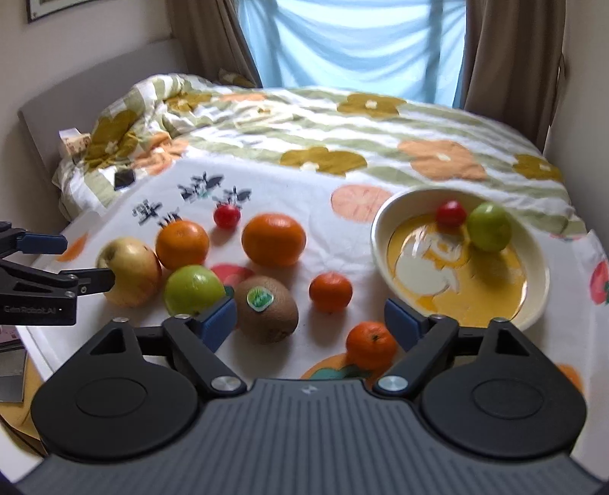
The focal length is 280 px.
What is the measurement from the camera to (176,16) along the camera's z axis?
1245 mm

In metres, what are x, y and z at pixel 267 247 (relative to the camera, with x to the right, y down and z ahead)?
(-0.037, 0.012, 0.255)

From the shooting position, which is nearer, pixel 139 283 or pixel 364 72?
pixel 139 283

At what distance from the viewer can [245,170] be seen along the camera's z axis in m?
0.421

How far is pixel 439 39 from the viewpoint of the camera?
1102 mm

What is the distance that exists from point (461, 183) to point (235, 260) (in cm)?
65.7

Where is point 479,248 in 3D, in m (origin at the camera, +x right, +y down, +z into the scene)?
(0.181, 0.015, 0.261)

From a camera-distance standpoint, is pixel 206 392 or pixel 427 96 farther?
pixel 427 96

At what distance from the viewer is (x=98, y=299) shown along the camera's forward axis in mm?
250

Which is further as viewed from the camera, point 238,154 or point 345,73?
point 345,73

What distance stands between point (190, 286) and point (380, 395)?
191 mm

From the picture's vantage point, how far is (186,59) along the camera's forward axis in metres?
1.449

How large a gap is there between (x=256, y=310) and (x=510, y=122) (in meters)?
1.506

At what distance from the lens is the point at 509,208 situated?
23.52 inches

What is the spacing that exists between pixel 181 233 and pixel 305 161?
58.1 centimetres

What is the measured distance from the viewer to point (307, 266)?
280mm

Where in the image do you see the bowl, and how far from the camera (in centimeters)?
(540, 274), 21.5 centimeters

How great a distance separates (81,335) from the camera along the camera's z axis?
215 mm
